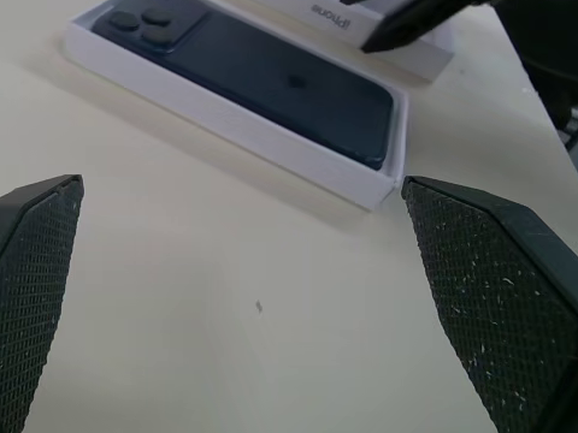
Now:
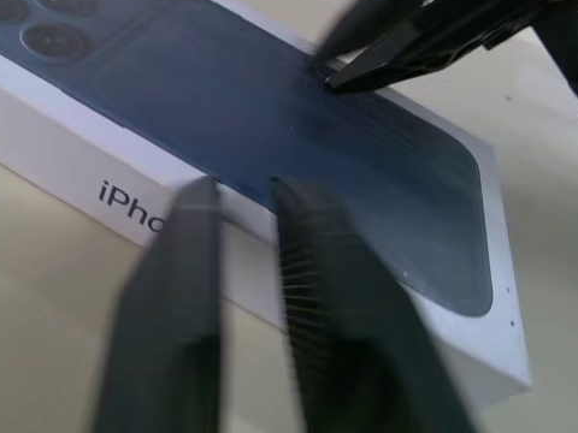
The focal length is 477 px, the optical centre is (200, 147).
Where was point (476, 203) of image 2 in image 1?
[385, 125]
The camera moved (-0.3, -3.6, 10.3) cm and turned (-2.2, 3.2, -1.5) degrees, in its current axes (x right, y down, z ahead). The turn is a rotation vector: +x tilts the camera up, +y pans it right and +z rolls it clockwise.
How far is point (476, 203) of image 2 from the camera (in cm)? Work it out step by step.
In image 1: (385, 125)
Lens distortion: small
Corrected for the turn = (385, 125) rotated by (2.2, -3.2, 1.5) degrees = (356, 112)
Disparity in x = 356 - 476 = -120 px
Pixels from centre = 356 - 200 = 156 px
Depth = (focal length * move right - pixels from centre * move ahead) / disparity = (477 * (-0.3) - 156 * 10.3) / (-120) = (-143.1 - 1606.8) / (-120) = -1749.9 / (-120) = 14.6 cm
